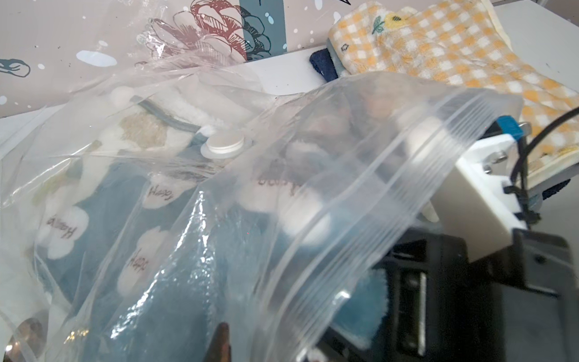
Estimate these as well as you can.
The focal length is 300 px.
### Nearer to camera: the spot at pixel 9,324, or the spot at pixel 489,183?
The spot at pixel 489,183

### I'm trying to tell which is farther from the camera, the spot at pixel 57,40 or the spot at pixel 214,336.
The spot at pixel 57,40

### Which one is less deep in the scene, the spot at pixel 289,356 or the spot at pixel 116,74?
The spot at pixel 289,356

